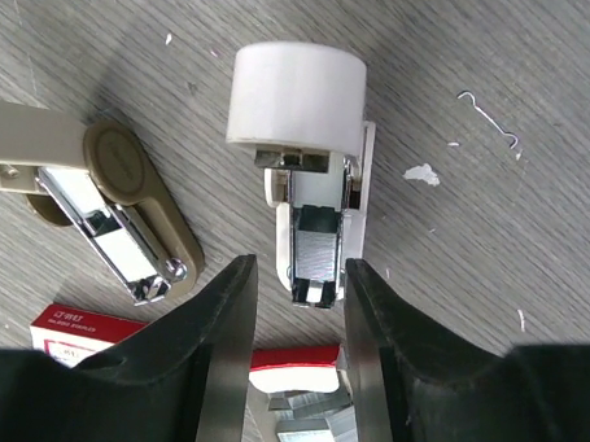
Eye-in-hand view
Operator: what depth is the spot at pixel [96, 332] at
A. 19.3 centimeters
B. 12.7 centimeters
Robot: A. 19.3 centimeters
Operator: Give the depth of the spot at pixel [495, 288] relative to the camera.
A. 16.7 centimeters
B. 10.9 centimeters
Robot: A. 16.7 centimeters
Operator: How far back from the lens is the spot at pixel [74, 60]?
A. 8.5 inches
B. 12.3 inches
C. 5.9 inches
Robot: C. 5.9 inches
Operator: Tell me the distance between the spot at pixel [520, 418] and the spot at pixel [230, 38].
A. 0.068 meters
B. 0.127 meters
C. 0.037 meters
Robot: B. 0.127 meters
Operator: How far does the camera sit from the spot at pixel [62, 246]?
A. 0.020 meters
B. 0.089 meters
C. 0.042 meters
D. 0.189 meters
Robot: D. 0.189 meters
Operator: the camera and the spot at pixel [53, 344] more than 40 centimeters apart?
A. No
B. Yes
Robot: A. No
